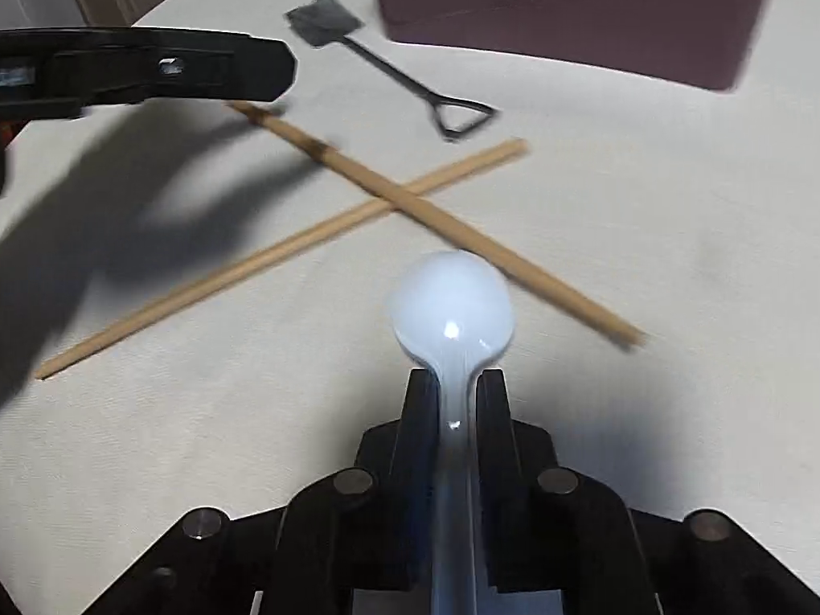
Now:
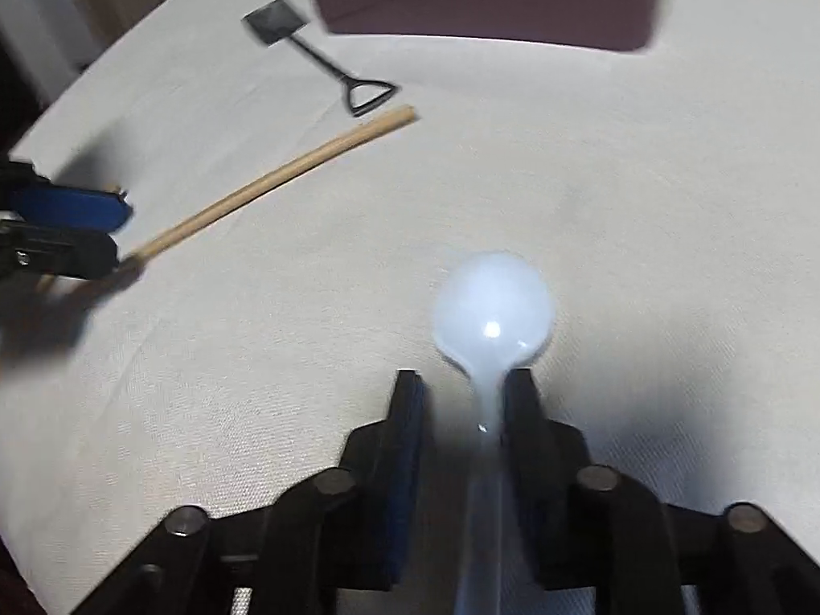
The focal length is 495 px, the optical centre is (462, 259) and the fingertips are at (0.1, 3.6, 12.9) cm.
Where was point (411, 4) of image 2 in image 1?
[494, 18]
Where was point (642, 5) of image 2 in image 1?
[737, 45]
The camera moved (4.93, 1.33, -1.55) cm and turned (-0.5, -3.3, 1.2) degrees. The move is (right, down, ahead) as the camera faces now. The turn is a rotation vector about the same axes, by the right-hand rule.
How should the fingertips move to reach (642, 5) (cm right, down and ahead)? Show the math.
Same point in image 1: (737, 45)
Lens distortion: too large to triangulate
Depth: about 18.5 cm
Right of the camera: about 7.8 cm
Down from the camera: about -11.1 cm
Offset = (right, down, depth) - fingertips = (7.8, -11.1, 18.5) - (0.1, 3.6, 12.9) = (7.7, -14.7, 5.6) cm
Is that point where the fingertips would close? no
